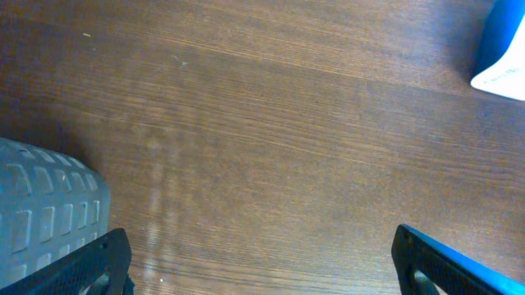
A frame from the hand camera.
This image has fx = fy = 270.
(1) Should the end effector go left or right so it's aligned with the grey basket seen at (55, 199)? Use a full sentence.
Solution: With the gripper as reference, the grey basket seen at (55, 199) sits to the left.
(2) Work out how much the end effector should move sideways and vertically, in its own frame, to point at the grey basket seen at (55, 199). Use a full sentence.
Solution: The alignment correction needed for the grey basket seen at (55, 199) in the end effector's frame is 162mm to the left and 55mm down.
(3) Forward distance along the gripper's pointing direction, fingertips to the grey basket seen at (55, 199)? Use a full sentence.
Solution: Along the tool axis, the grey basket seen at (55, 199) sits beyond the tool tip by 96mm.
